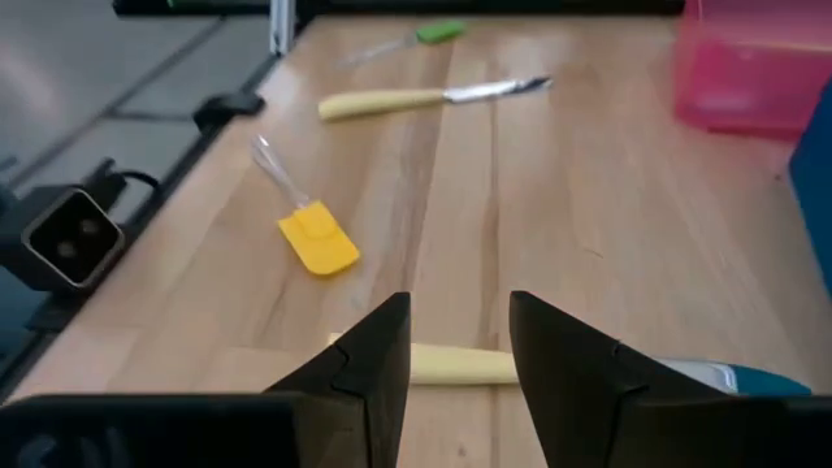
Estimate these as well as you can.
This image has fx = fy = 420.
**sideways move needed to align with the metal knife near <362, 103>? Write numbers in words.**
Six centimetres left.

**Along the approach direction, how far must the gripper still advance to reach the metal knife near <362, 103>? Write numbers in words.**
Twenty-eight centimetres.

